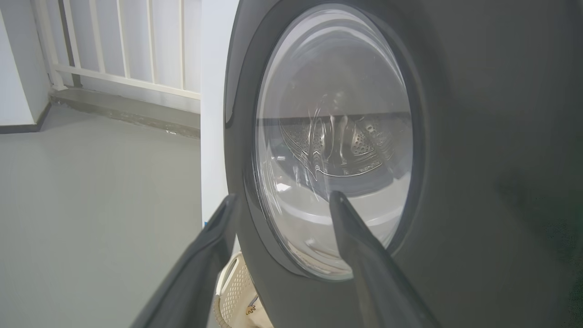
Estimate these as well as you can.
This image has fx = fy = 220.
<question>Which one is more distant from the lens: the white railing located at [123, 45] or the spot at [108, 222]?</question>
<answer>the white railing located at [123, 45]</answer>
<question>Which one is more distant from the lens: the spot at [145, 40] or the spot at [213, 84]?</question>
<answer>the spot at [145, 40]</answer>
<question>Which one is more distant from the lens: the spot at [209, 27] or the spot at [51, 88]?</question>
<answer>the spot at [51, 88]</answer>
<question>Which one is more distant from the lens: the spot at [161, 221] or the spot at [190, 59]?</question>
<answer>the spot at [190, 59]</answer>
